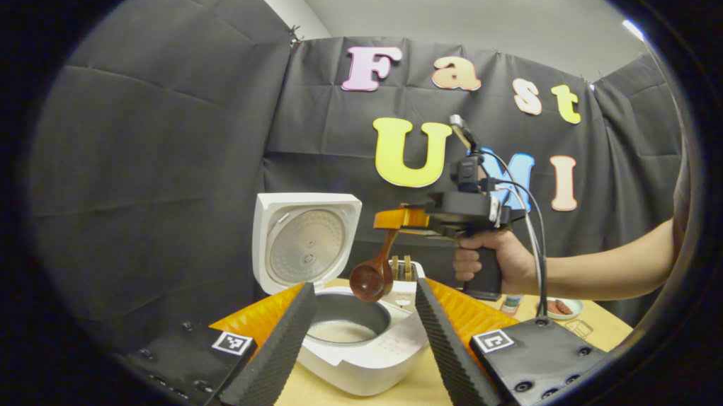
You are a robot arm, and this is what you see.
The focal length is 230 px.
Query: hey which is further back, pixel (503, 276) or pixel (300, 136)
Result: Pixel (300, 136) sits farther back.
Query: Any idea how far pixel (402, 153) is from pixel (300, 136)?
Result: Looks like 19.2 inches.
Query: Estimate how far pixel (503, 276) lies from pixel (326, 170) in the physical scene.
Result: About 34.9 inches.
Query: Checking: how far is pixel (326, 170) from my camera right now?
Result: About 39.3 inches.
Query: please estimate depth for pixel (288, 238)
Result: 16.3 inches or so.
